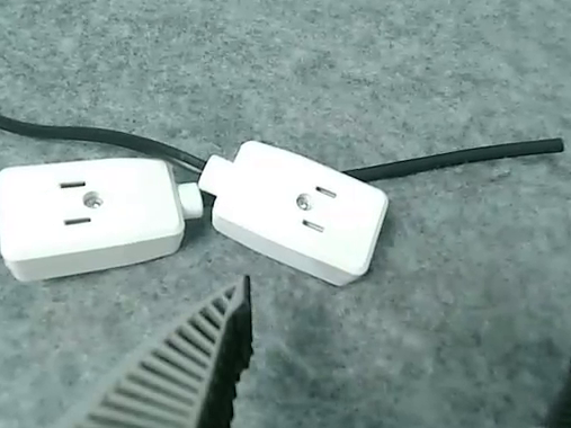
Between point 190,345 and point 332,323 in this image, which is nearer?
point 190,345

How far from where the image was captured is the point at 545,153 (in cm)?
16.4

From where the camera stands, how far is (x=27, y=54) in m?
0.173

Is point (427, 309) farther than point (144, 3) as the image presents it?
No

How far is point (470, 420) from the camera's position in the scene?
139 millimetres

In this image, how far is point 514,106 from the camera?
0.566ft

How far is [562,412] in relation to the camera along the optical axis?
8.4cm

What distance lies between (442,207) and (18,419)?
133mm

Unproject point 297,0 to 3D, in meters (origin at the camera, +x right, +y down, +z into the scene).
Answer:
(0.005, -0.078, 0.185)

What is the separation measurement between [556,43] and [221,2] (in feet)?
0.405

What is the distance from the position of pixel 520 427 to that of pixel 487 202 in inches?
2.59

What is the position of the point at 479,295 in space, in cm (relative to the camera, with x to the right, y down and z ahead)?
(5.8, 2.4, 15.0)

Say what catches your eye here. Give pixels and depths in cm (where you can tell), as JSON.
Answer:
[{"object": "cut cord", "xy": [452, 162]}, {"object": "grey carpet", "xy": [452, 35], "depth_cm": 18.2}]

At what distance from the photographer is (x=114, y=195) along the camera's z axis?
0.135 meters

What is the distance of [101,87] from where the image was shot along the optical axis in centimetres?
17.0

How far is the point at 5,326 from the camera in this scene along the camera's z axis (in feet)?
0.468

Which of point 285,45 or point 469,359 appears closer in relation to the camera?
point 469,359
